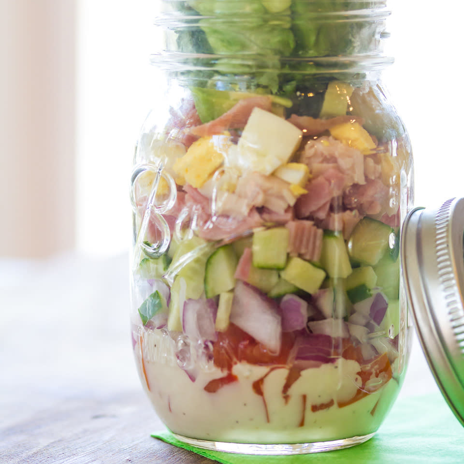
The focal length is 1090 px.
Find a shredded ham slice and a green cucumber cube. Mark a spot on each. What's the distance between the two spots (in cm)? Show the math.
Shredded ham slice: at (233, 116), depth ≈ 31.2 cm
Green cucumber cube: at (220, 271), depth ≈ 30.8 cm
Difference across the image ≈ 4.4 cm
Depth difference = 31.2 − 30.8 = 0.4 cm
Total distance = √(difference across the image² + depth difference²) = √(4.4² + 0.4²) = 4.4 cm
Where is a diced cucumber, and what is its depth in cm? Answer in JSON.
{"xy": [191, 265], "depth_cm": 31.5}
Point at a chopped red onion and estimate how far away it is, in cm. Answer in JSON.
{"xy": [257, 316], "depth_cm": 30.5}
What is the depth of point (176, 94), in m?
0.338
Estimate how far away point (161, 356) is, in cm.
33.0
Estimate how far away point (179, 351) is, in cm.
32.3
